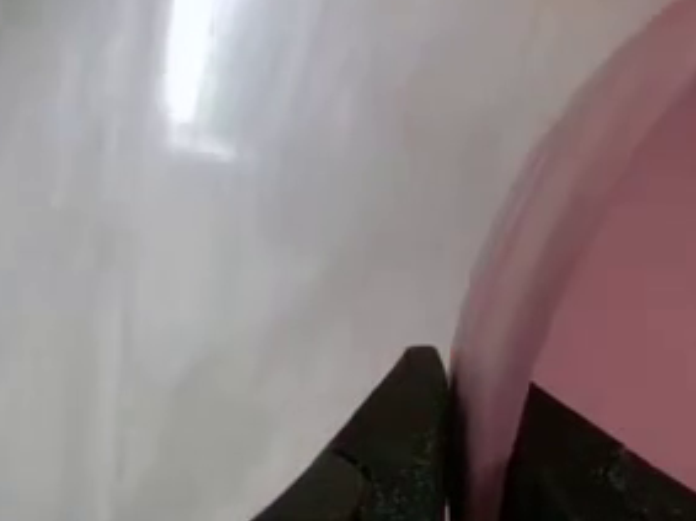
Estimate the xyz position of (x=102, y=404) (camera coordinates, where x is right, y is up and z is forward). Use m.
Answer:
(-0.076, -0.045, 0.251)

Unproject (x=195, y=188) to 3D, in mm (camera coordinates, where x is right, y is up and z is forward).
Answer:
(-45, 21, 236)

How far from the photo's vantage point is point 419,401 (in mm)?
87

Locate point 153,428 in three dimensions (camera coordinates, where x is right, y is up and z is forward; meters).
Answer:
(-0.060, -0.053, 0.252)

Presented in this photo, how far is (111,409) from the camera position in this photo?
25.1 cm

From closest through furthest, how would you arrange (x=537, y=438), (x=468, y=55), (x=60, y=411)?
1. (x=537, y=438)
2. (x=468, y=55)
3. (x=60, y=411)

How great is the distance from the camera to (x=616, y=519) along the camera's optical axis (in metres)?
0.06

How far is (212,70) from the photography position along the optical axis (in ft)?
0.75

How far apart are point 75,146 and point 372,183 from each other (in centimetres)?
8.8

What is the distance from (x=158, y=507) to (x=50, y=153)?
0.378ft

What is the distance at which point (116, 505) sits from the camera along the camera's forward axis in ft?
0.84

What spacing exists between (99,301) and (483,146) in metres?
0.12

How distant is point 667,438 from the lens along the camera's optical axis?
0.400 feet

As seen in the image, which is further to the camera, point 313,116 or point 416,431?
point 313,116

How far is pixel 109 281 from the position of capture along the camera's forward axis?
24.3cm

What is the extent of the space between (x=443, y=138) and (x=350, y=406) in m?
0.09

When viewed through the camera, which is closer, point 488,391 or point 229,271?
point 488,391

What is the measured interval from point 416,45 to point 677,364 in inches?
5.19

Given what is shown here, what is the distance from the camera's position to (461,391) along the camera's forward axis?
0.303 ft

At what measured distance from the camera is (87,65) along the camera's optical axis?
0.23m

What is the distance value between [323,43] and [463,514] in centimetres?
16.3

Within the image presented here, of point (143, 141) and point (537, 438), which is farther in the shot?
point (143, 141)

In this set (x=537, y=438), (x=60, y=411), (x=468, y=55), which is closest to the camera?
(x=537, y=438)
